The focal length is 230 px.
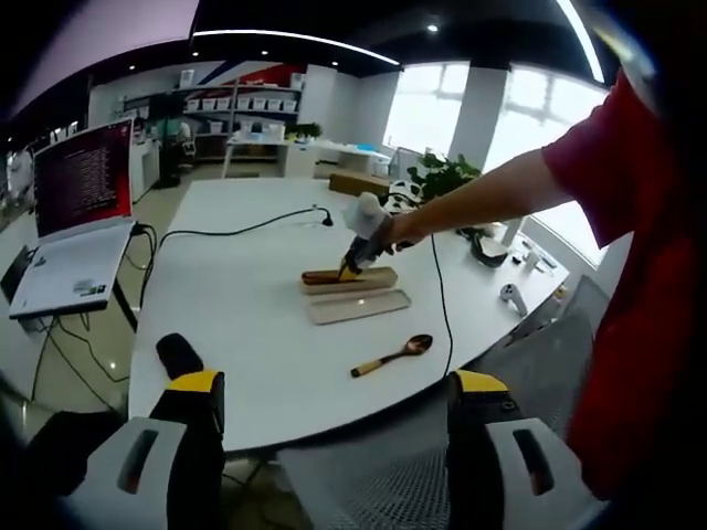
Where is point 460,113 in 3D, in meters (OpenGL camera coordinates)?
(1.609, 2.180, -2.469)

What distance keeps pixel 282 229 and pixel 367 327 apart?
421mm

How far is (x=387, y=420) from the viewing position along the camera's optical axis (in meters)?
0.307

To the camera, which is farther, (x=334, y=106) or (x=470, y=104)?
(x=334, y=106)

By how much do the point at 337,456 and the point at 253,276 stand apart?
0.397 metres

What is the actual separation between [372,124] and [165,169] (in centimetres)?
434.0

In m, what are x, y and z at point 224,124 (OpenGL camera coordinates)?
(-2.758, 3.268, -4.053)

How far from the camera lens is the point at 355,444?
0.256 m

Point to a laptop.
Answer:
(75,226)

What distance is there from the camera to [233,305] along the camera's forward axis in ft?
1.348

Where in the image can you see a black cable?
[227,234]

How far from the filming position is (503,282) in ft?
2.423

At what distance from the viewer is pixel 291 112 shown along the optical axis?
446.3 centimetres

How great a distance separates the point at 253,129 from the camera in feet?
14.425

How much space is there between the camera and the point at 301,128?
3.062 meters

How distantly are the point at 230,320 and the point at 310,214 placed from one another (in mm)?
537

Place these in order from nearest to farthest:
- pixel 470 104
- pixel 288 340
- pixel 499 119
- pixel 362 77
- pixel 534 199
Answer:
1. pixel 534 199
2. pixel 288 340
3. pixel 499 119
4. pixel 470 104
5. pixel 362 77

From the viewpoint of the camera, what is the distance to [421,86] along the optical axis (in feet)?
10.202

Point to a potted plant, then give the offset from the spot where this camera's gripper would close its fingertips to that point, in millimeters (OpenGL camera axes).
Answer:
(442, 173), offset (478, 514, -894)

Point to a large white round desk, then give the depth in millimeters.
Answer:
(254, 320), 395 millimeters
